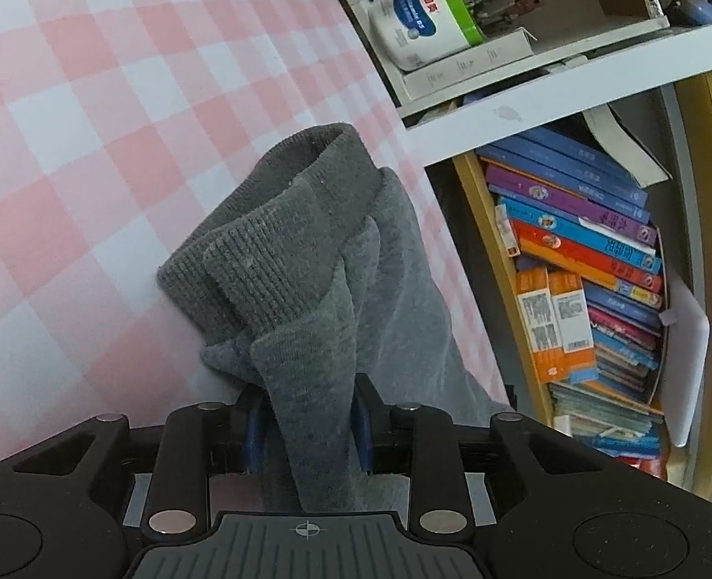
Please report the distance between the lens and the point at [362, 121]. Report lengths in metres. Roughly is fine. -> 0.34 metres
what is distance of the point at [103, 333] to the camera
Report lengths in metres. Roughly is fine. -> 0.12 metres
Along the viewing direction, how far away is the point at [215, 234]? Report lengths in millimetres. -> 132 millimetres
